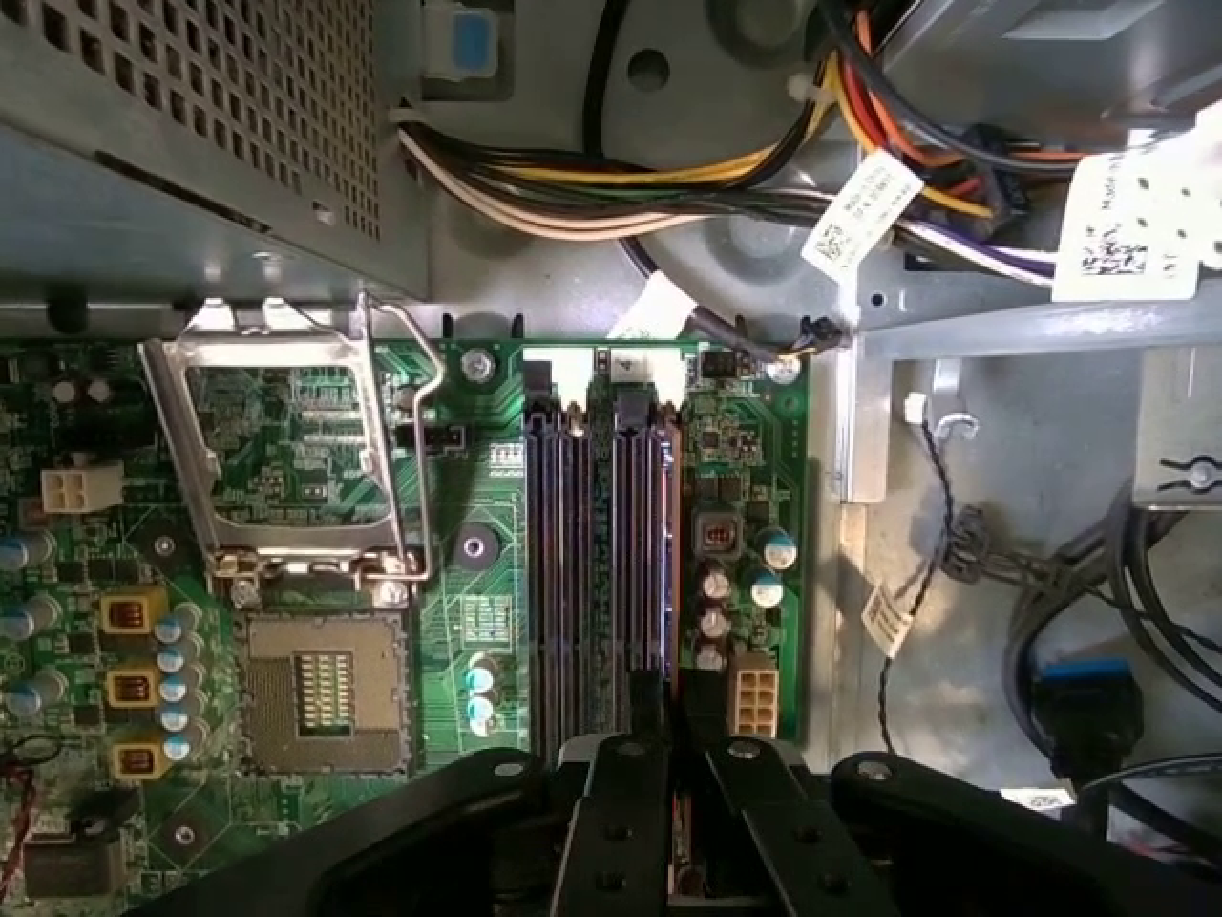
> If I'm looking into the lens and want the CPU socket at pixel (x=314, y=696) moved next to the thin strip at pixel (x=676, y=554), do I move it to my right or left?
left
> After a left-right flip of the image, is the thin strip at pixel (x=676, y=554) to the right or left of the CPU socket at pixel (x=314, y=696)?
left
